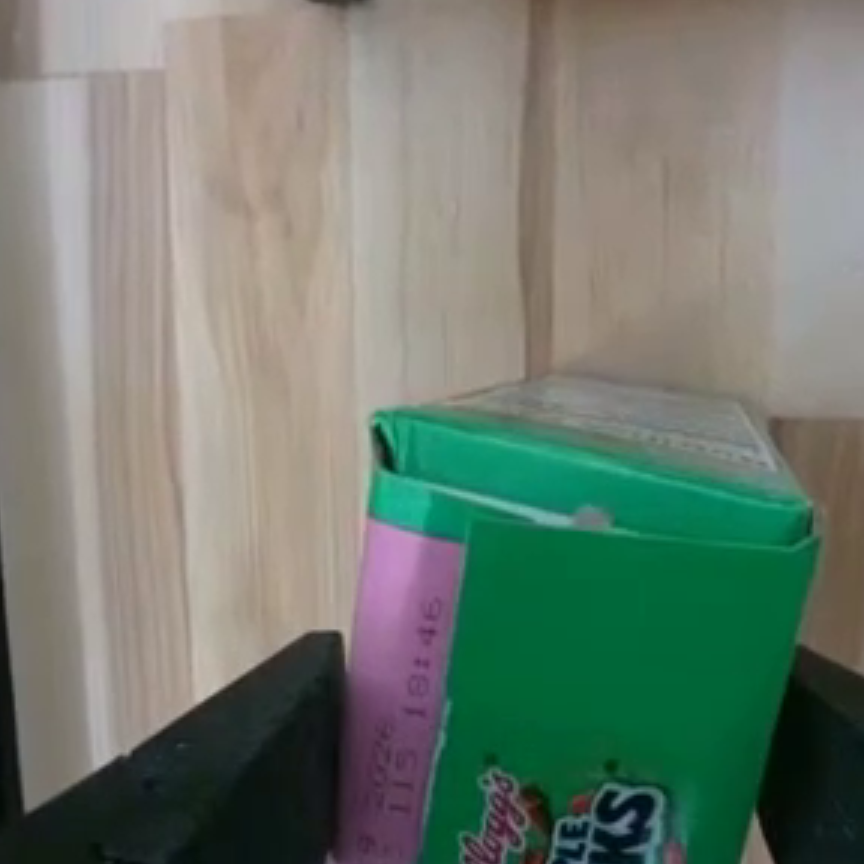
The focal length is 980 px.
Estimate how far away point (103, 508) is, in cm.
23.6
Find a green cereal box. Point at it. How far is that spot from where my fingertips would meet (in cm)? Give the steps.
Where the fingertips would meet: pixel (546, 674), depth ~ 11.0 cm
Green cereal box: pixel (583, 703), depth ~ 8.6 cm
Ahead = object depth - fingertip depth = 8.6 - 11.0 = -2.4 cm
Right of the fingertips ~ 0.1 cm
Down from the fingertips ~ -0.2 cm
Distance = sqrt(ahead**2 + right**2 + down**2) = sqrt((-2.4)**2 + 0.1**2 + (-0.2)**2) = 2.4 cm
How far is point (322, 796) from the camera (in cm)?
9.2
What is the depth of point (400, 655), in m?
0.089
